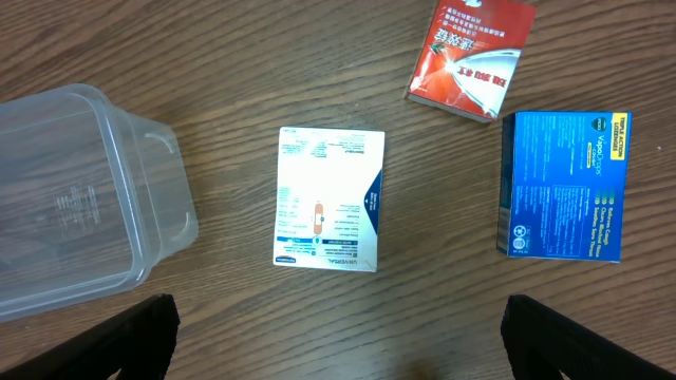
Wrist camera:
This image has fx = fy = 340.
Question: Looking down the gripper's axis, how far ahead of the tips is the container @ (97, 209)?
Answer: 0.207 metres.

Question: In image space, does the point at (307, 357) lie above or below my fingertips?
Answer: Below.

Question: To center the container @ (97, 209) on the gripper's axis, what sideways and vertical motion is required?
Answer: Left by 0.223 metres / down by 0.079 metres.

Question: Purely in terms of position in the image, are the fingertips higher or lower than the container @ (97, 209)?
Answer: Lower.

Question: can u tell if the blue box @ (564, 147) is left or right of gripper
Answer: Right.

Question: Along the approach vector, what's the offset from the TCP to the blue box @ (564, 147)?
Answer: 0.174 metres.

